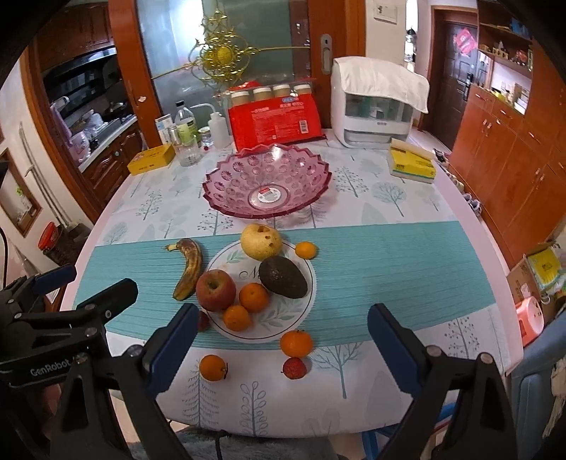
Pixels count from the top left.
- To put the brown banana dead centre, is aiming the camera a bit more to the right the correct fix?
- no
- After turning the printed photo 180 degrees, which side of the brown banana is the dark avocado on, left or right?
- left
